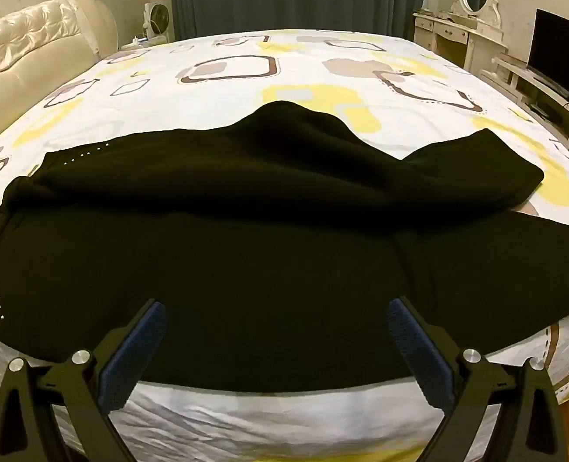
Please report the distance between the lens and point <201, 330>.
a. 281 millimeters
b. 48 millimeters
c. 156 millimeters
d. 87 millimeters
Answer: c.
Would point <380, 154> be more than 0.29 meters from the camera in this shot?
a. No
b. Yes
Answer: a.
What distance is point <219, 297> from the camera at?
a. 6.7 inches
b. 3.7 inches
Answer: a.
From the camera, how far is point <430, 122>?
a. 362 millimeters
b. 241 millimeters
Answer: a.
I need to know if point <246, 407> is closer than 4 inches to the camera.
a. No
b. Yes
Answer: a.
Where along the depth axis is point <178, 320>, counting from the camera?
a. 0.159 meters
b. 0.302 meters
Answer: a.
